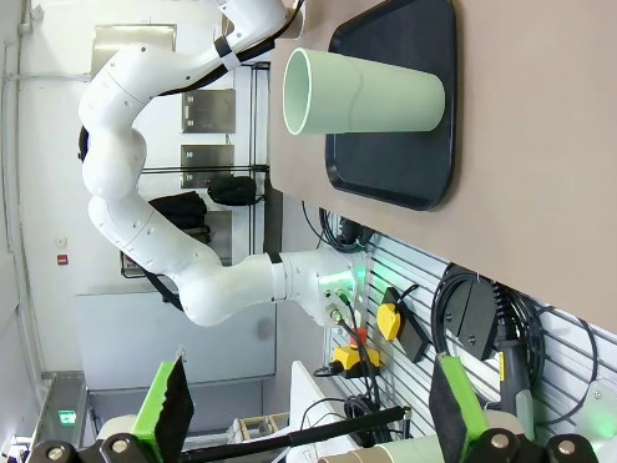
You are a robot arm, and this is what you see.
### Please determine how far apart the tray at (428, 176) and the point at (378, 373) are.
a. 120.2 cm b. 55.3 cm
b

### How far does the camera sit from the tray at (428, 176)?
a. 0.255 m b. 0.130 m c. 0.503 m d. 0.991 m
c

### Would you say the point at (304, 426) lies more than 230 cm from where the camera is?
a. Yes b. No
b

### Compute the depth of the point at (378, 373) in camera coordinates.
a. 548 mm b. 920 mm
b

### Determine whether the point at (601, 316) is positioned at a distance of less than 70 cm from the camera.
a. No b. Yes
b

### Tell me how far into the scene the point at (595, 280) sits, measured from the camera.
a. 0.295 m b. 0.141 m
a

